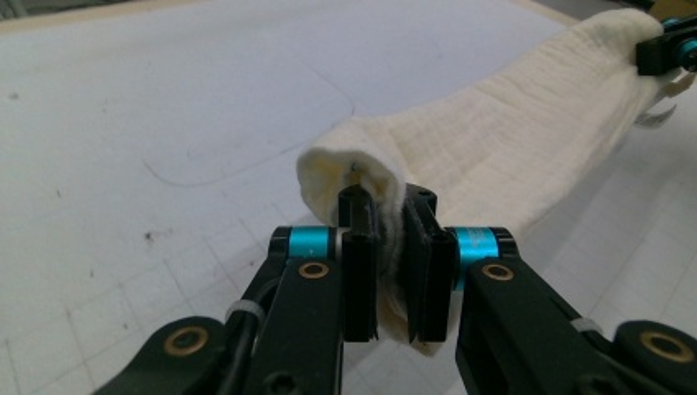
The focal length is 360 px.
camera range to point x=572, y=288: 182 mm.
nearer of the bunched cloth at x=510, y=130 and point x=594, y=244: The bunched cloth at x=510, y=130.
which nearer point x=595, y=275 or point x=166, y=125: Point x=595, y=275.
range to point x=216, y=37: 309 mm.
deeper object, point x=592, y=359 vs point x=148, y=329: Point x=148, y=329.
